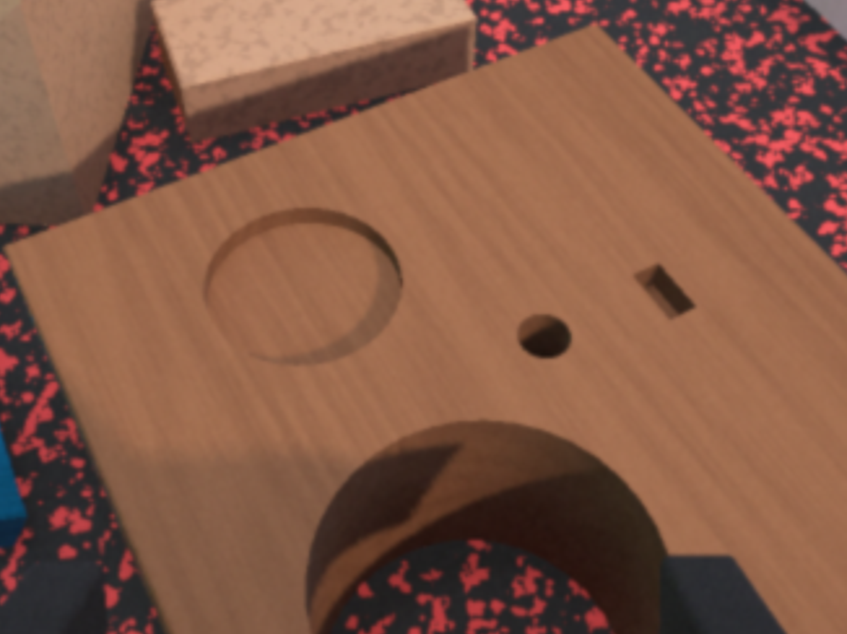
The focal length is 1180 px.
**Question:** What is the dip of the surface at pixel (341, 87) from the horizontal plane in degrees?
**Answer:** 90°

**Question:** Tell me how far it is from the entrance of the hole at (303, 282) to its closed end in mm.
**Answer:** 4 millimetres

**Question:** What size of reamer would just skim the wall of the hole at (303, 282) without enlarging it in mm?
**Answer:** 34 millimetres

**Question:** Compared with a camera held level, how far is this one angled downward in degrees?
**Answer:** 54°

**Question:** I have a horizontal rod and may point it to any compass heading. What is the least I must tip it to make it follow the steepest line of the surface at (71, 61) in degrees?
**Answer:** 90°

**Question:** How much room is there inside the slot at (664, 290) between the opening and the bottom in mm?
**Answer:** 6 millimetres

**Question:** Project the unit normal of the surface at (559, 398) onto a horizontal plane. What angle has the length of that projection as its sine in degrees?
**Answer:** 0°

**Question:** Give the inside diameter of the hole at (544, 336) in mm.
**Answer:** 9 millimetres

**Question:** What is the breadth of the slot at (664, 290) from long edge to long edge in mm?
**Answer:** 6 millimetres

